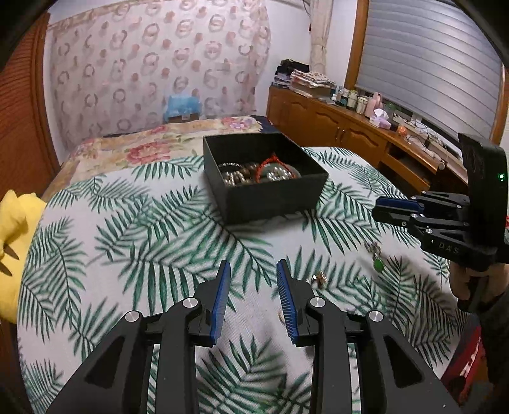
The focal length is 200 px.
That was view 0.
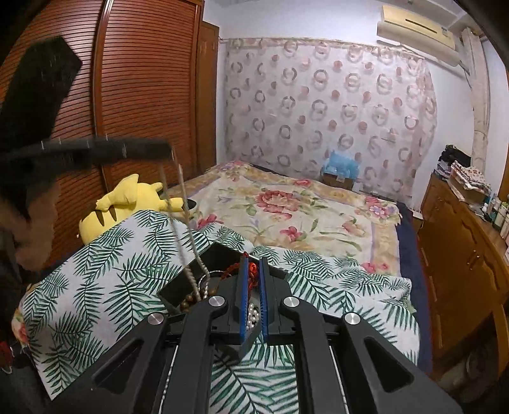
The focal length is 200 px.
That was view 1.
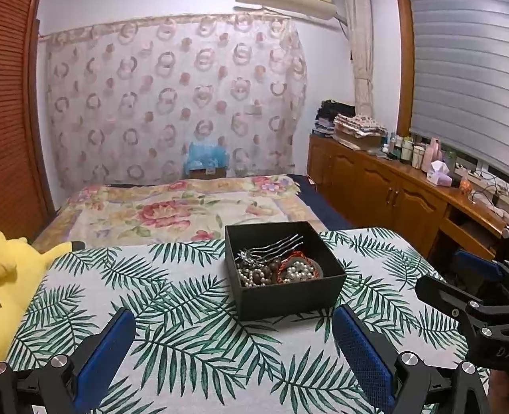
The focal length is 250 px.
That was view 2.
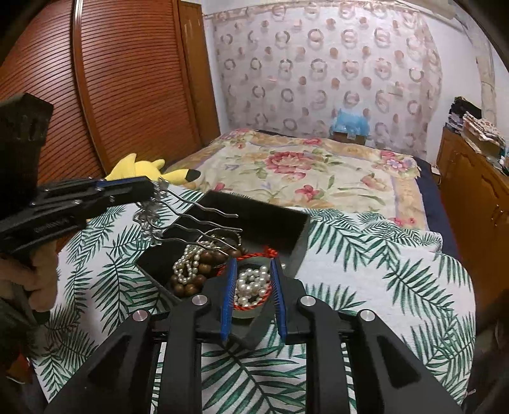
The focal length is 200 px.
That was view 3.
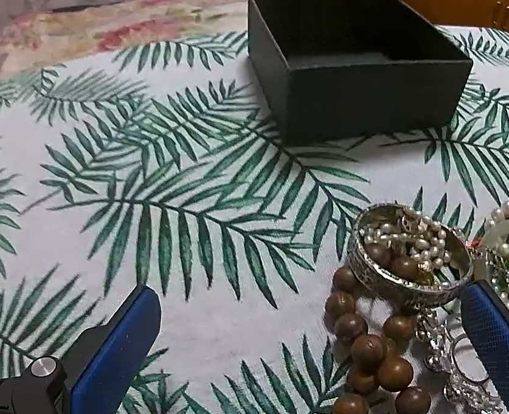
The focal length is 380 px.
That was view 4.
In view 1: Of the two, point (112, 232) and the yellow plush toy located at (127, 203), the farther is the yellow plush toy located at (127, 203).
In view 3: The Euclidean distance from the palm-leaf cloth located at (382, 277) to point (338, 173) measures 0.82 m.
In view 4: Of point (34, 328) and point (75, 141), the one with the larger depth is point (75, 141).
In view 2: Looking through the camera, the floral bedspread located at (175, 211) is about 1.13 m away.
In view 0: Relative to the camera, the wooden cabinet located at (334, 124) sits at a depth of 1.32 m.
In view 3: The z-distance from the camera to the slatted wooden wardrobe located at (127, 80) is 0.68 m.
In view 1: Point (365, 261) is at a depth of 0.72 m.
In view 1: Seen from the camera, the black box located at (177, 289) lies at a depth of 0.25 m.
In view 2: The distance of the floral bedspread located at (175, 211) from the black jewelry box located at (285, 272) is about 0.91 m.
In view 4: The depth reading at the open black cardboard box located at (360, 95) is 0.21 m.
